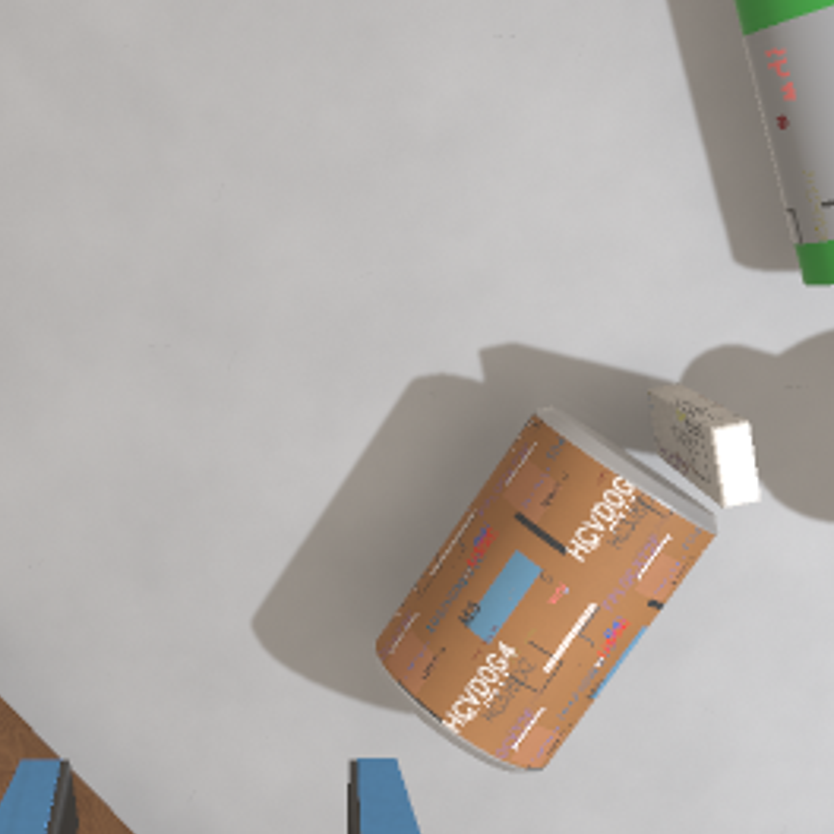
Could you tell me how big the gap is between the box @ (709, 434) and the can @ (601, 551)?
About 0.005 m.

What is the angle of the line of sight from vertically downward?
About 10°.

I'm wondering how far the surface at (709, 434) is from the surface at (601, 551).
About 0.050 m.

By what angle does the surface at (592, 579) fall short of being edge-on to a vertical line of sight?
About 89°.

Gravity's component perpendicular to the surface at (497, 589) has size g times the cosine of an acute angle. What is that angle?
About 35°.

